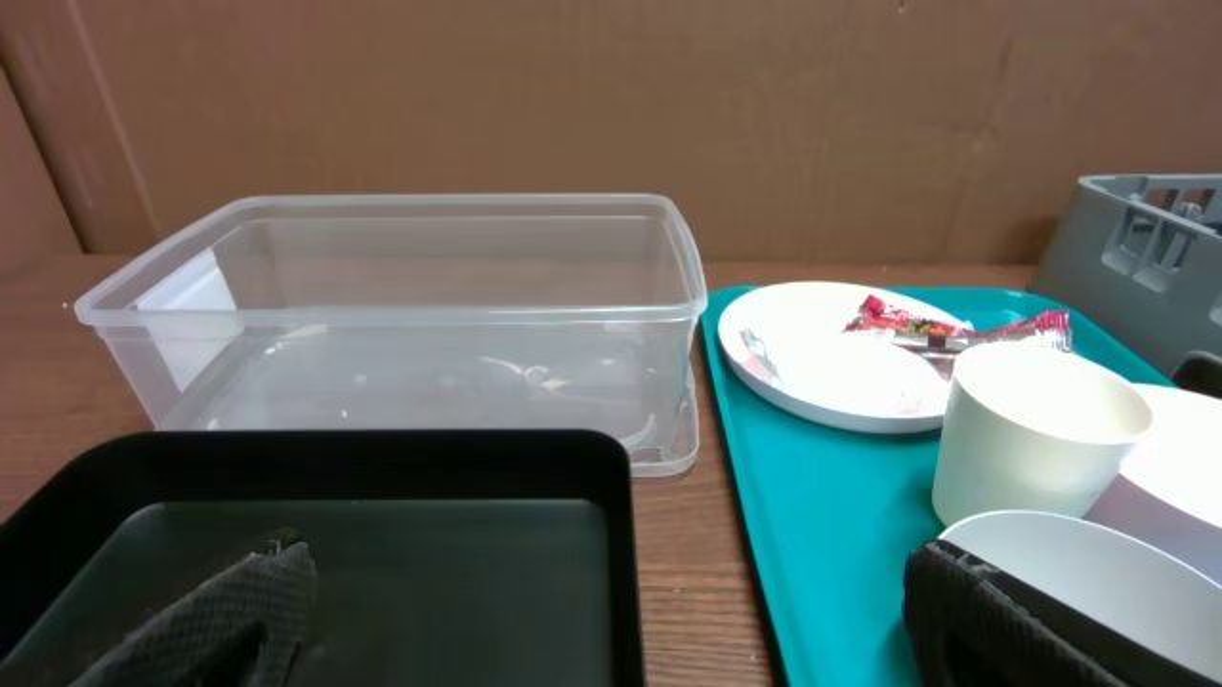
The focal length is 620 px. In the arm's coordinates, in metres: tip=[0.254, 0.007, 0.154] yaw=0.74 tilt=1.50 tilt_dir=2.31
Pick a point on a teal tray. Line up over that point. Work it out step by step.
Teal tray: at (833, 483)
Where the gripper would land: below the image
Error right in the image ~ 0.126 m
Error up in the image ~ 0.191 m
Image right, in the arm's axes = (cos(yaw), sin(yaw)) = (cos(0.74), sin(0.74)) = (0.738, 0.674)
Image up, in the arm's axes = (-sin(yaw), cos(yaw)) = (-0.674, 0.738)
Move = error right * image right + error up * image up = 0.126 * (0.738, 0.674) + 0.191 * (-0.674, 0.738) = (-0.036, 0.226) m
Goal = tip + move = (0.254, 0.007) + (-0.036, 0.226) = (0.218, 0.233) m
Length of the move = sqrt((-0.036)**2 + 0.226**2) = 0.229 m
Lined up to begin with (within 0.02 m)? 0.229 >= 0.02, so no
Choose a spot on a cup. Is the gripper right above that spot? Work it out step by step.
Cup: at (1007, 430)
Where the gripper would land: below the image
Error right in the image ~ 0.167 m
Error up in the image ~ 0.140 m
Image right, in the arm's axes = (cos(yaw), sin(yaw)) = (cos(0.74), sin(0.74)) = (0.738, 0.674)
Image up, in the arm's axes = (-sin(yaw), cos(yaw)) = (-0.674, 0.738)
Move = error right * image right + error up * image up = 0.167 * (0.738, 0.674) + 0.140 * (-0.674, 0.738) = (0.029, 0.216) m
Goal = tip + move = (0.254, 0.007) + (0.029, 0.216) = (0.283, 0.223) m
Length of the move = sqrt(0.029**2 + 0.216**2) = 0.218 m
Lined up (within 0.02 m)? 0.218 >= 0.02, so no
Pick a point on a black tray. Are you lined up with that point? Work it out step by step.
Black tray: at (464, 525)
Where the gripper would land: below the image
Error right in the image ~ -0.071 m
Error up in the image ~ 0.161 m
Image right, in the arm's axes = (cos(yaw), sin(yaw)) = (cos(0.74), sin(0.74)) = (0.738, 0.674)
Image up, in the arm's axes = (-sin(yaw), cos(yaw)) = (-0.674, 0.738)
Move = error right * image right + error up * image up = -0.071 * (0.738, 0.674) + 0.161 * (-0.674, 0.738) = (-0.161, 0.071) m
Goal = tip + move = (0.254, 0.007) + (-0.161, 0.071) = (0.093, 0.078) m
Length of the move = sqrt((-0.161)**2 + 0.071**2) = 0.176 m
Lined up (within 0.02 m)? 0.176 >= 0.02, so no
